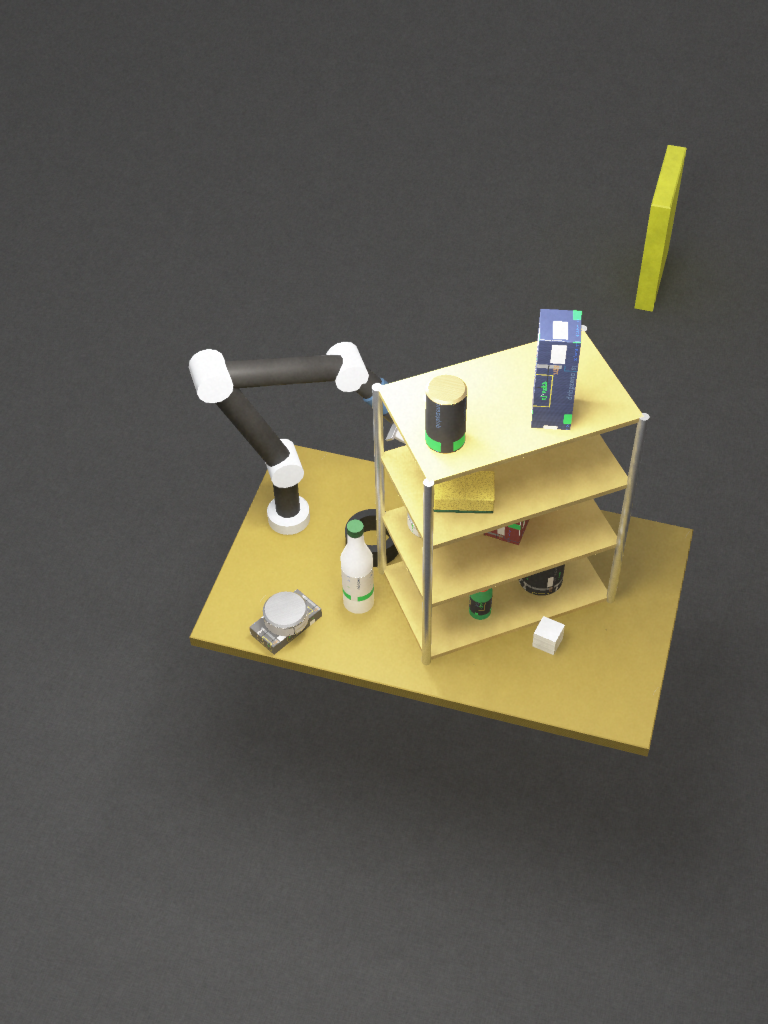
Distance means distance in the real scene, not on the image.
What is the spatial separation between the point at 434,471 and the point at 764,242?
252.6 cm

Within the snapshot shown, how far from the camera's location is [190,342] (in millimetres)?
4138

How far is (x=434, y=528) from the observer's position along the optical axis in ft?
7.851

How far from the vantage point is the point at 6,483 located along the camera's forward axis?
379.7 centimetres

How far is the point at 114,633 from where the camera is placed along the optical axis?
3.477 metres

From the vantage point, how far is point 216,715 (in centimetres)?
332.2

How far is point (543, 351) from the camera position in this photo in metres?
2.175

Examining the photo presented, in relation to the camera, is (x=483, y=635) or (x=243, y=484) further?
(x=243, y=484)

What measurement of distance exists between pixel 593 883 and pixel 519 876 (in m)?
0.160

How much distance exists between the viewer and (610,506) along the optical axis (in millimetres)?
3713

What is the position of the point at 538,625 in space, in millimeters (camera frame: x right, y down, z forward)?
(289, 212, 2628)

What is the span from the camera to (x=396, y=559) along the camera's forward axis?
2.788 meters

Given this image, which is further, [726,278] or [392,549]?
[726,278]

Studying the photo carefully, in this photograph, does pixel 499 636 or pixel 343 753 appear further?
pixel 343 753

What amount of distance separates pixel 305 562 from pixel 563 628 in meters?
0.530

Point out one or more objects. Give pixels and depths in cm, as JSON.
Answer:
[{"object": "can", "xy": [445, 414], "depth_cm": 220.0}]

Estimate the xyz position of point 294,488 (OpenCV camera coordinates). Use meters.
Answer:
(-0.176, -0.046, 2.759)

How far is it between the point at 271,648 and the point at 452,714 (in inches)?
31.62
